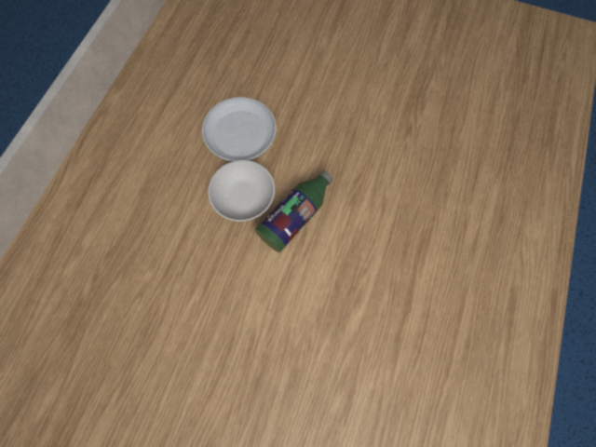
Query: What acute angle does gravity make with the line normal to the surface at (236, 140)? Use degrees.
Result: 0 degrees.
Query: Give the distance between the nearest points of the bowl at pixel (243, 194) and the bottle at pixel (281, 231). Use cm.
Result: 1.1 centimeters.
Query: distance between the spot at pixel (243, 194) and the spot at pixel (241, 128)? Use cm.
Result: 16.3 centimeters.
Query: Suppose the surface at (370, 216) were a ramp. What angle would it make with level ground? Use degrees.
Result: 0 degrees.
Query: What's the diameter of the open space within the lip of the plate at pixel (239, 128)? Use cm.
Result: 15.7 centimeters.
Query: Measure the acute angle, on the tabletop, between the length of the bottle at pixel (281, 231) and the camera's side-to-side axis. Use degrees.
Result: 49 degrees.
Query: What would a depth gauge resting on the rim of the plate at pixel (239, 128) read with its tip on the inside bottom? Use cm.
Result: 2.0 centimeters.
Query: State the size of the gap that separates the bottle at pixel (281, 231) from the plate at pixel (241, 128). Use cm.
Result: 11.0 centimeters.
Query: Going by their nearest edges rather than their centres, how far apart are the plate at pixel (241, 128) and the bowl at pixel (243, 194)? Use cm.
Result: 0.9 centimeters.
